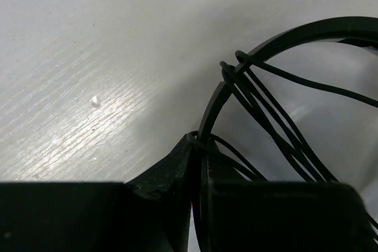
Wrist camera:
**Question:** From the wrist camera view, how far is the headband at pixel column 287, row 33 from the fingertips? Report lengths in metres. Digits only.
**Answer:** 0.077

